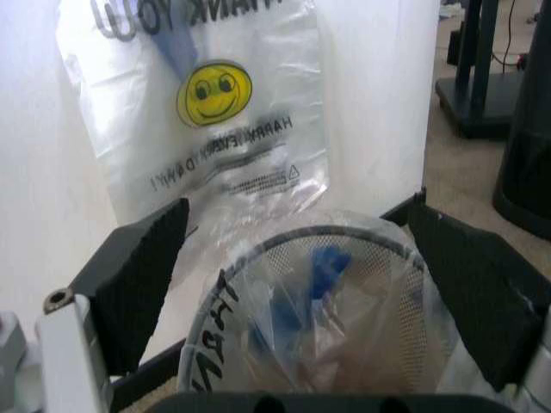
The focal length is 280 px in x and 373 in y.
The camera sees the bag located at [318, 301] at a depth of 32.2 centimetres.
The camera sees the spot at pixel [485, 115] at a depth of 95.4 centimetres.
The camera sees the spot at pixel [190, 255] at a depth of 40.4 centimetres.
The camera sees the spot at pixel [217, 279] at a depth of 27.3 centimetres.
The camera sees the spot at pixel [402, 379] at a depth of 28.8 centimetres.
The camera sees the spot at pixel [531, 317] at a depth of 7.0 centimetres.
